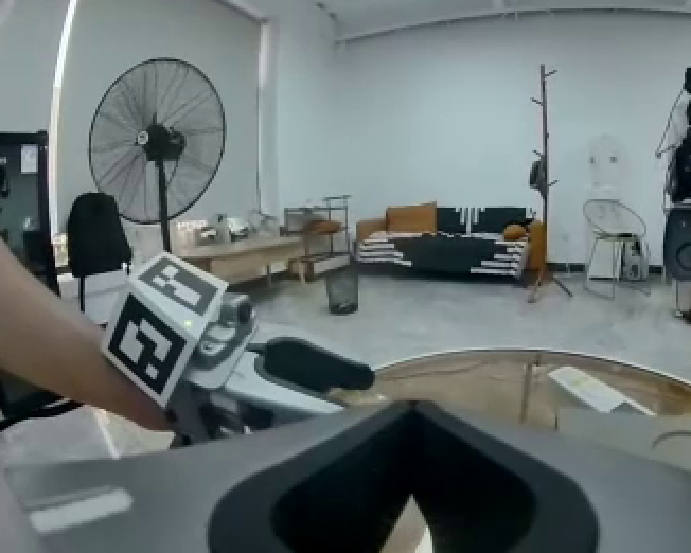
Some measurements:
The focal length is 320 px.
Compute the depth of point (632, 251) in camera coordinates. Use cm. No need to be exact. Write numbers in words.
two hundred nine centimetres
From this vantage point, how far off is point (291, 210)? Use cm. No need to be exact. Write numbers in words.
three hundred nine centimetres
Where along the depth axis is point (448, 143), counting from the camera? Use cm. No need to be exact. Write numbers in words.
two hundred ninety-eight centimetres
how much farther is point (342, 295) compared to point (210, 405)
Use cm. No need to be exact. Write numbers in words.
one hundred eighty-six centimetres
does the camera sit more than 90 centimetres from point (685, 301)
yes
What depth does the camera see point (321, 18) at? Use cm. No need to be exact. Write numbers in words.
three hundred one centimetres
How much is the distance from point (632, 251) to point (448, 143)? Use cm. No need to be exact. Write numbers in words.
two hundred nine centimetres
